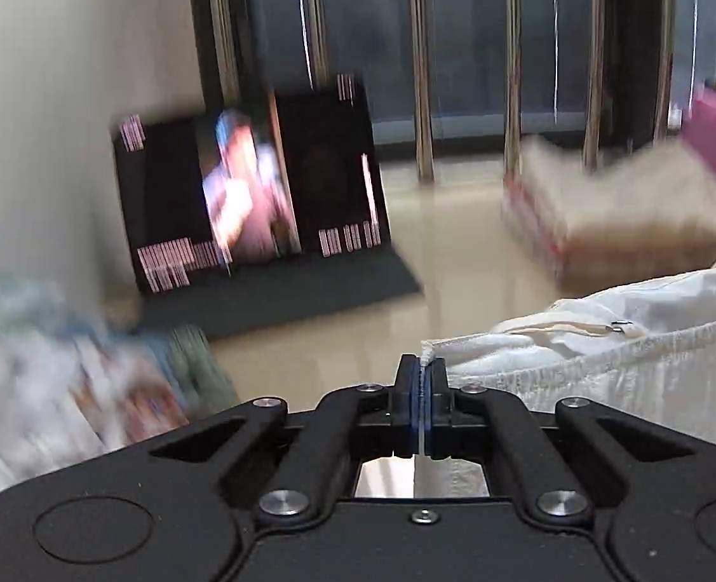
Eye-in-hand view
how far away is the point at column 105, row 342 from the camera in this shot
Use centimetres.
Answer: Roughly 29.2 centimetres.
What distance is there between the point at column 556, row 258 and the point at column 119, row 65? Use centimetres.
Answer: Roughly 56.5 centimetres.
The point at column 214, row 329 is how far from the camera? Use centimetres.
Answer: Roughly 41.2 centimetres.
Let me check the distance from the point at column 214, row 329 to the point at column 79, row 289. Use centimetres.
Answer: Roughly 17.2 centimetres.
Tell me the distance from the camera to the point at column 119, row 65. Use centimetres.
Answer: Roughly 50.5 centimetres.
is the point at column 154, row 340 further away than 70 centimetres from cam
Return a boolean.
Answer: False
